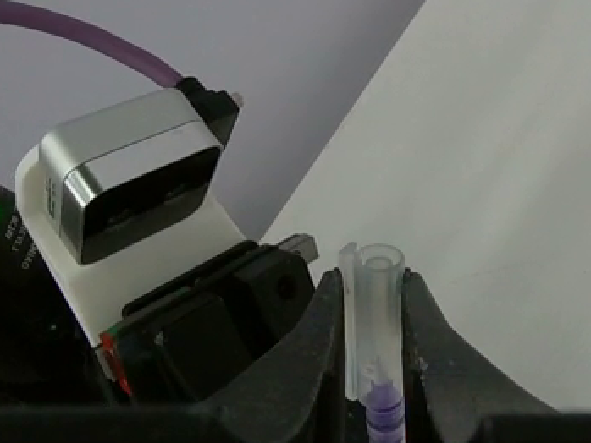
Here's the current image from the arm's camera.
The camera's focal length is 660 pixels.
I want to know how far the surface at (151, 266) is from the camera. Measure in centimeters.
Roughly 21.0 cm from the viewpoint.

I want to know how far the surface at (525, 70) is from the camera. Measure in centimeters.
It's about 50.8 cm away.

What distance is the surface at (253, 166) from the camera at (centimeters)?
Estimated at 72.5 cm.

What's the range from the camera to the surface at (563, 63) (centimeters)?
The camera is 48.1 cm from the surface at (563, 63).

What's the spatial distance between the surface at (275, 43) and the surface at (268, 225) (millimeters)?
approx 202 mm

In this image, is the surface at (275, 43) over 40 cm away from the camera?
yes

